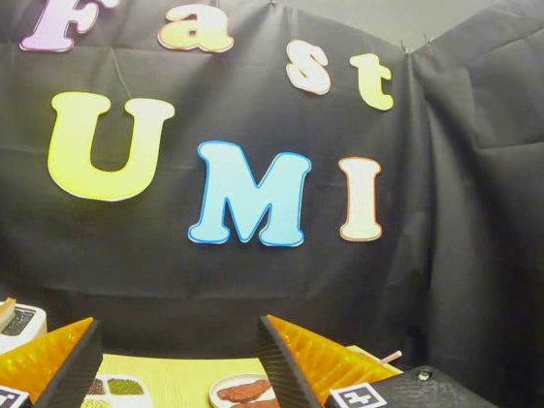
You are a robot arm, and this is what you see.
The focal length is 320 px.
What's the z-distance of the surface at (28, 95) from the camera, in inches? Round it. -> About 23in.
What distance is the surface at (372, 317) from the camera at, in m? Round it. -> Depth: 1.03m.
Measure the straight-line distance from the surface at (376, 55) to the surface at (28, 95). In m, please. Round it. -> About 1.31m, straight-line.
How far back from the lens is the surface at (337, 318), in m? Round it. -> It's about 0.95m away.
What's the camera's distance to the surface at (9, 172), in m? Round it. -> I'd estimate 0.55m.
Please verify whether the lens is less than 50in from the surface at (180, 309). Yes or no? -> yes
